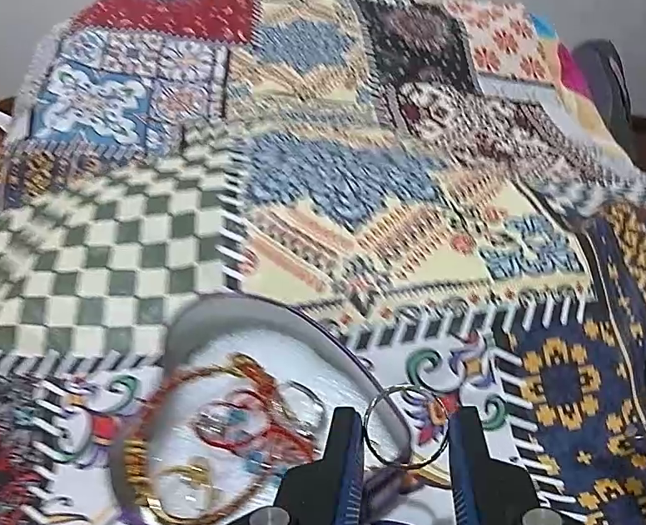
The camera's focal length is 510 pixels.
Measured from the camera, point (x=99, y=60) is 0.518 m away.
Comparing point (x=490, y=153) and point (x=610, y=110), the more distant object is point (x=610, y=110).
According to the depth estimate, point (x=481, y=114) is 0.567 m from the camera.
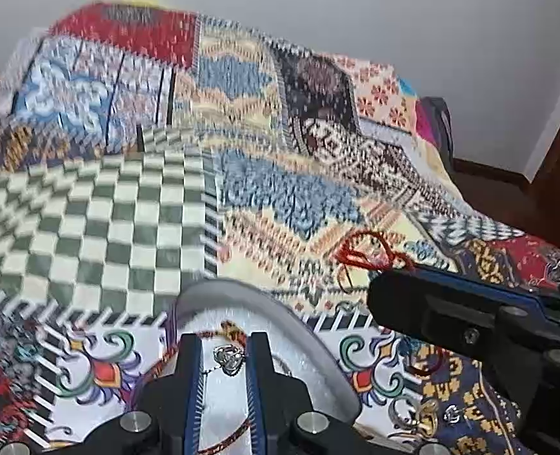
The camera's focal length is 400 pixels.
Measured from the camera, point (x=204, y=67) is 0.602 m away.
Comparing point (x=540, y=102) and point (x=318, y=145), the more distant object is point (x=540, y=102).
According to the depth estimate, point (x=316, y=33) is 1.371 m from the camera.
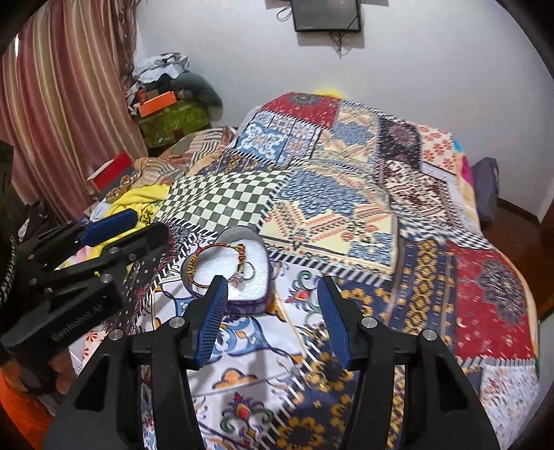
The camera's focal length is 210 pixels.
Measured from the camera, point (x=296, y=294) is 0.226 m away.
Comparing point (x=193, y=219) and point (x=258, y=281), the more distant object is point (x=193, y=219).
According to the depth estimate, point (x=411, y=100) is 0.932 m from the camera.
